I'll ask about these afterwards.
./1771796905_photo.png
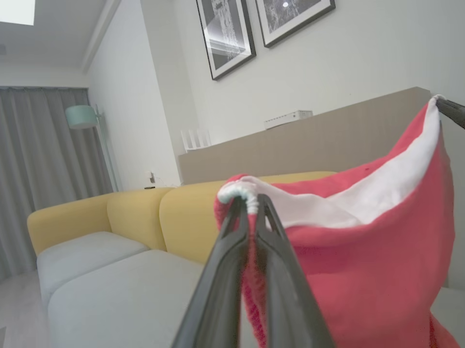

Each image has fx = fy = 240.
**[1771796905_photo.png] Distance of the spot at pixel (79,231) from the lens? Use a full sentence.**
The z-distance from the camera to the spot at pixel (79,231) is 231cm.

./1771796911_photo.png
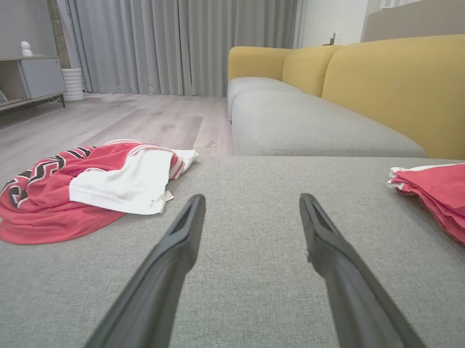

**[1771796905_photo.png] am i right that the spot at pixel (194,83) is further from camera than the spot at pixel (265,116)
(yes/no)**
Yes

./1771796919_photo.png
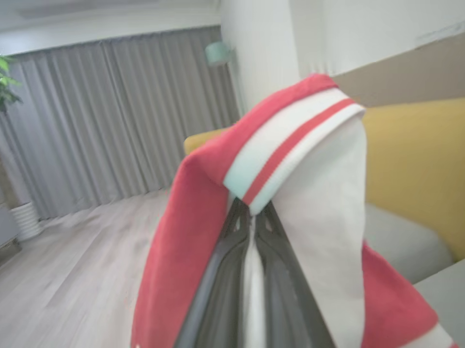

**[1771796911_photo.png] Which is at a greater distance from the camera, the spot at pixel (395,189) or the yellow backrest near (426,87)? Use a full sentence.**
Of the spot at pixel (395,189) and the yellow backrest near (426,87), the camera is farther from the yellow backrest near (426,87).

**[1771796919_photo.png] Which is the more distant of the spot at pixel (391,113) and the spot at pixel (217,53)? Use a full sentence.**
Measured from the camera, the farther of the spot at pixel (391,113) and the spot at pixel (217,53) is the spot at pixel (217,53).

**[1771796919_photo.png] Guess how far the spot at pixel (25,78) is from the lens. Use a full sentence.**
Looking through the camera, the spot at pixel (25,78) is about 308cm away.

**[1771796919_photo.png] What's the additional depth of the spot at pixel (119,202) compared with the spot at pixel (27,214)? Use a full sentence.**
The depth offset of the spot at pixel (119,202) relative to the spot at pixel (27,214) is 74cm.

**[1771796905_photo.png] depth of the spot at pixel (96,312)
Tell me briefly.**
The spot at pixel (96,312) is at a depth of 79cm.

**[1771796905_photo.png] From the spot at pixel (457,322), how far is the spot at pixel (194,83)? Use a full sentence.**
In the real scene, the spot at pixel (457,322) and the spot at pixel (194,83) are separated by 199cm, point to point.

